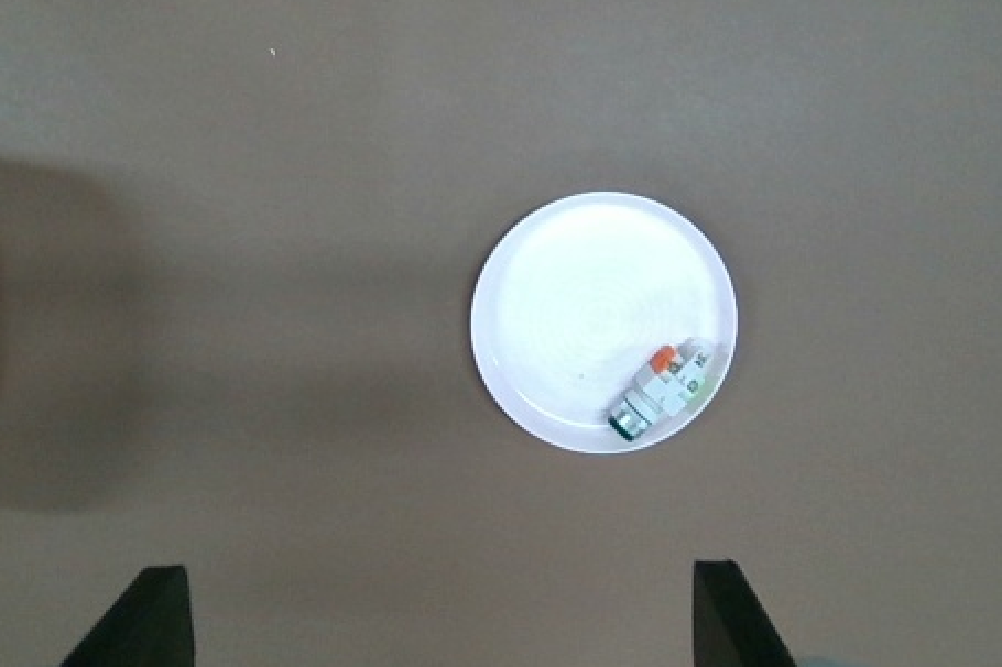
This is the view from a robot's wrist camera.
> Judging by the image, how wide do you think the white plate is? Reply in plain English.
To fit around the white plate, the fingers should spread 18.5 centimetres.
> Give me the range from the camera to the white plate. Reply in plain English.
From where the picture was taken, the white plate is about 60.3 centimetres away.
